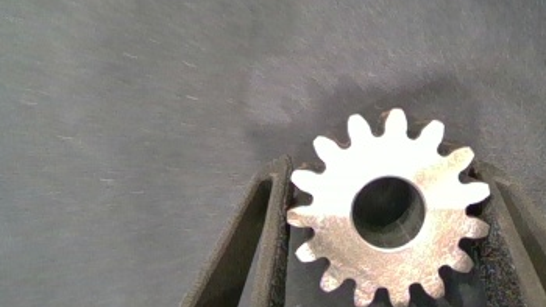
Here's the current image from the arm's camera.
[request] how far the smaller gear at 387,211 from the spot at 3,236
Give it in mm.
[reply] 103 millimetres
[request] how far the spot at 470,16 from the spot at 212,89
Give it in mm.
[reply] 69 millimetres
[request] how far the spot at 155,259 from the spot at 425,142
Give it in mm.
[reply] 80 millimetres
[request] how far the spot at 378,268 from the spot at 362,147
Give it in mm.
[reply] 25 millimetres
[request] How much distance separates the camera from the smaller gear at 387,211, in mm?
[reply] 127 millimetres
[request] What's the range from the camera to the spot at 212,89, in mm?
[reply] 136 millimetres
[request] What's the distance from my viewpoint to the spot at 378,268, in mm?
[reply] 101 millimetres
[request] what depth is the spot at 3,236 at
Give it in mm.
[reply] 145 millimetres
